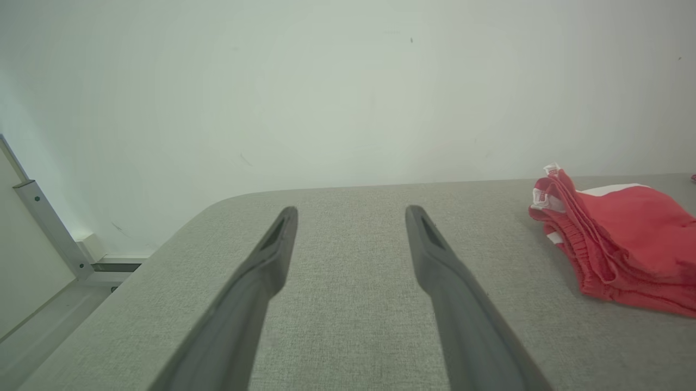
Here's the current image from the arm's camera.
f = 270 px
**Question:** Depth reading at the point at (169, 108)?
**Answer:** Roughly 62.4 cm.

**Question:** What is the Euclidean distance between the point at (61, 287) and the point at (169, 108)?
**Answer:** Roughly 59.3 cm.

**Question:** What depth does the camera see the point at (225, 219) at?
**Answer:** Roughly 43.7 cm.

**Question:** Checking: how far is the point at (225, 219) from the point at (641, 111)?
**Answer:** Roughly 89.4 cm.

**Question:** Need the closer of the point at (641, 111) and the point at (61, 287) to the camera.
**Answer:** The point at (641, 111).

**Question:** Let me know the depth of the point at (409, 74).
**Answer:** Roughly 55.8 cm.

